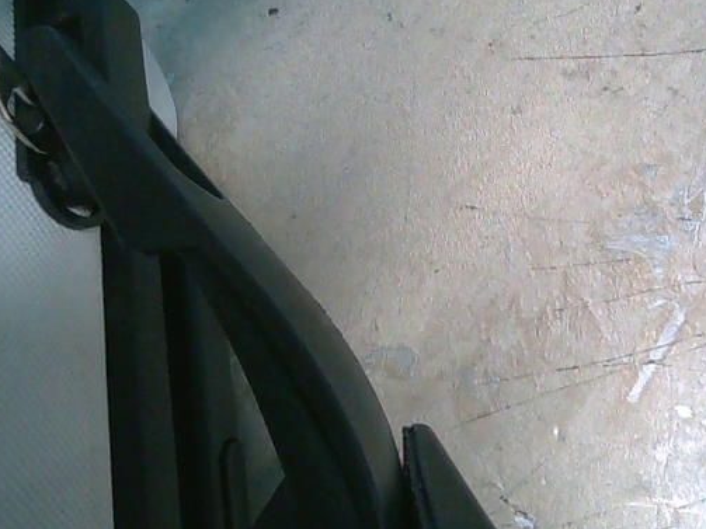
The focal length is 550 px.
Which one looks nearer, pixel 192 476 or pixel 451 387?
pixel 192 476

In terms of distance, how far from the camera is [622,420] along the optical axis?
0.126 m

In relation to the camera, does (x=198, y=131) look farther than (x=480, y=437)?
Yes

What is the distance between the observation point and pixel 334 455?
0.068m

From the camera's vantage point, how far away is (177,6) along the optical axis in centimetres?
20.0

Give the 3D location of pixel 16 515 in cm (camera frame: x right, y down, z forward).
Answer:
(-4.8, 3.6, 7.9)

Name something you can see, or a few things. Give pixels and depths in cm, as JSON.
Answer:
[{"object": "black carry handle", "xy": [197, 236], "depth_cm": 7.4}]

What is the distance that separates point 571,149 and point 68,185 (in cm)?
12.0

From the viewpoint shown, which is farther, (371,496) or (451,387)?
(451,387)

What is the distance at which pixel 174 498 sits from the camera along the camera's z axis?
106 mm

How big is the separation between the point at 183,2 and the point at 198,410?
0.504 ft

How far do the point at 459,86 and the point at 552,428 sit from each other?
9.8 cm

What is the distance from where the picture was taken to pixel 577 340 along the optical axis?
0.438ft

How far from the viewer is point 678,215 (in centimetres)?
13.4

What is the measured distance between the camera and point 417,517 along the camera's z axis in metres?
0.066

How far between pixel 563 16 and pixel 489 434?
119mm

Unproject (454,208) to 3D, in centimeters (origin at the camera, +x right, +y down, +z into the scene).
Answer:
(2.8, -1.6, 15.1)

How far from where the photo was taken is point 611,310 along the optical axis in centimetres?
13.3
